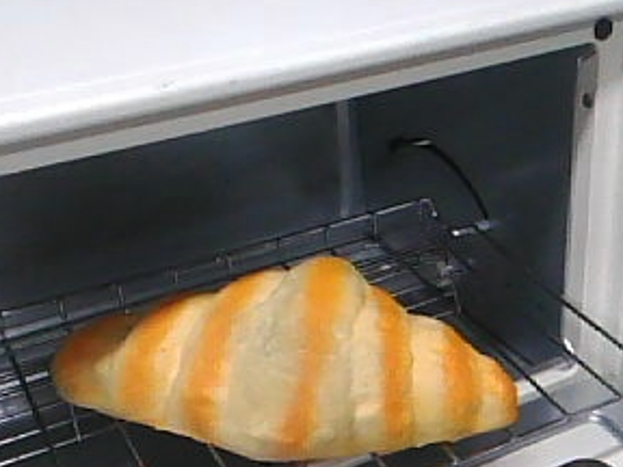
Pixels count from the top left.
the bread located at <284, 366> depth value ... 0.321 m
